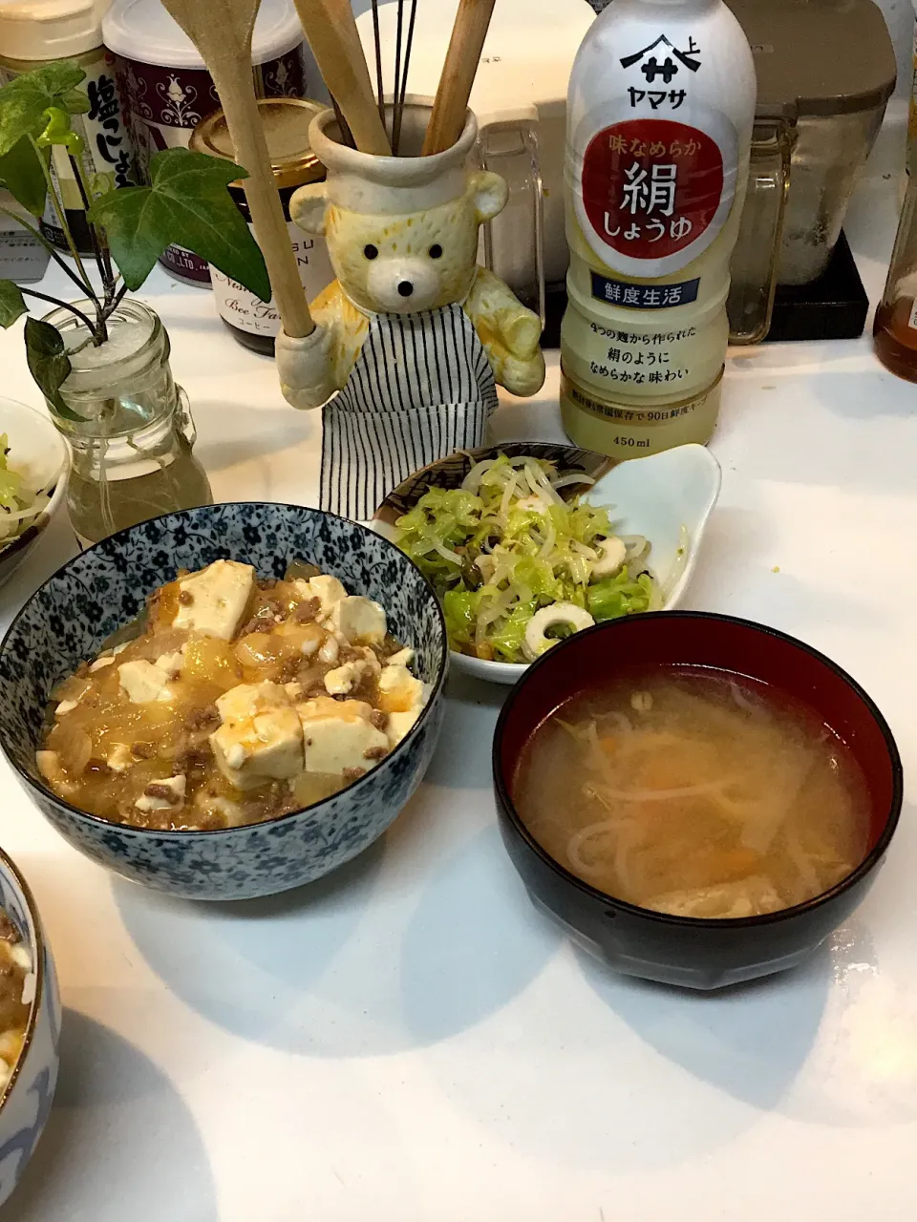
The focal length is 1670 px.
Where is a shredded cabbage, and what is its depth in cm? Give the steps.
Location: (519, 555)
Opposite edges: (398, 533), (658, 584)
Apparent size = √((658 - 398)² + (584 - 533)²) = 265 px
Actual size ≈ 9.3 cm
Depth = focal length · actual size / apparent size = 1670 · 9.3 / 265 = 58.6 cm
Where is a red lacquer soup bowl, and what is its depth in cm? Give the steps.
Location: (688, 934)
Opposite edges: (680, 611), (710, 985)
Apparent size = √((710 - 680)² + (985 - 611)²) = 375 px
Actual size ≈ 10.9 cm
Depth = focal length · actual size / apparent size = 1670 · 10.9 / 375 = 48.5 cm
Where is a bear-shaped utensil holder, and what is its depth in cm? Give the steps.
Location: (401, 313)
Opposite edges: (365, 518), (413, 100)
Apparent size = √((413 - 365)² + (518 - 100)²) = 421 px
Actual size ≈ 15.2 cm
Depth = focal length · actual size / apparent size = 1670 · 15.2 / 421 = 60.3 cm
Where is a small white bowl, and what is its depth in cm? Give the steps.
Location: (629, 505)
Opposite edges: (379, 532), (719, 493)
Apparent size = √((719 - 379)² + (532 - 493)²) = 342 px
Actual size ≈ 12.3 cm
Depth = focal length · actual size / apparent size = 1670 · 12.3 / 342 = 60.1 cm
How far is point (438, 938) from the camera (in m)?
0.513
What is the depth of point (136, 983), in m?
0.506
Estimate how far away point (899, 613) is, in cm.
59.4
